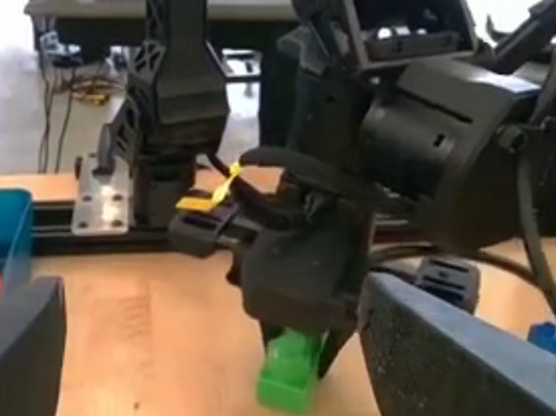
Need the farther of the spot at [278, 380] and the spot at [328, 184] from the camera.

the spot at [278, 380]

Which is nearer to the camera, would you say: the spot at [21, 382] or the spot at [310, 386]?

the spot at [21, 382]

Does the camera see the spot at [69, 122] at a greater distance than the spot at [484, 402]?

yep

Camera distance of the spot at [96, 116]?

3.323 m

